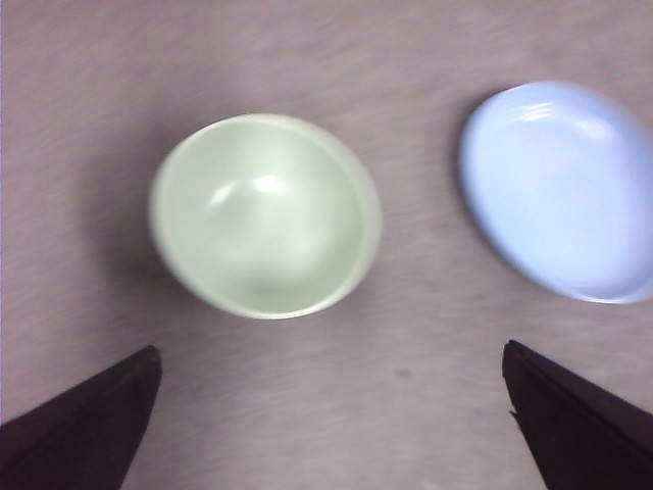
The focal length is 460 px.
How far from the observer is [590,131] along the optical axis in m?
0.440

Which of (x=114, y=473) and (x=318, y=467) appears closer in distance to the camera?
(x=114, y=473)

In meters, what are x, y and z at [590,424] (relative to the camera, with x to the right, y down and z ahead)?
(0.047, 0.033, 0.086)

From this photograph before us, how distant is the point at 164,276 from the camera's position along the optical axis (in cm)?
32.4

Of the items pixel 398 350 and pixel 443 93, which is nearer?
pixel 398 350

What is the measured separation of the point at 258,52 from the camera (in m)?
0.400

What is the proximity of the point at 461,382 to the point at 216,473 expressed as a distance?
180 mm

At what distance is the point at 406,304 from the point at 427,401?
7.1cm

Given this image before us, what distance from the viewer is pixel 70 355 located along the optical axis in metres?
0.294

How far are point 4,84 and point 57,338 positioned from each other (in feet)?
0.644

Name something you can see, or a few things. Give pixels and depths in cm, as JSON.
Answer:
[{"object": "green bowl", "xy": [266, 214], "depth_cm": 35.1}]

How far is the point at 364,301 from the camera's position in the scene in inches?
13.72

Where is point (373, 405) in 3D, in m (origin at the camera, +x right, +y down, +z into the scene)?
(0.028, 0.112, 0.324)

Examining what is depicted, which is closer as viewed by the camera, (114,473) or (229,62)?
(114,473)

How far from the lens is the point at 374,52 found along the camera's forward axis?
1.406 ft

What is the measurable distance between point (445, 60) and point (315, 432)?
0.351 meters

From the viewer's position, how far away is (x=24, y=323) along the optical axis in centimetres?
29.5

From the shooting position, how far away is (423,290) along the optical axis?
36.1 cm
